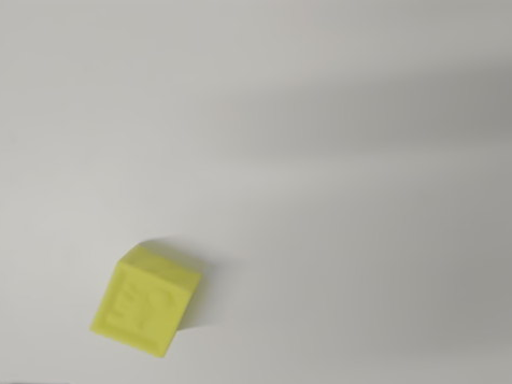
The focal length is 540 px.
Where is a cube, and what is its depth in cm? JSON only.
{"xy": [150, 290], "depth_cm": 37.3}
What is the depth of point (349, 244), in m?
0.420
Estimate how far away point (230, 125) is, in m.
0.398
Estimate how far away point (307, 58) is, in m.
0.390
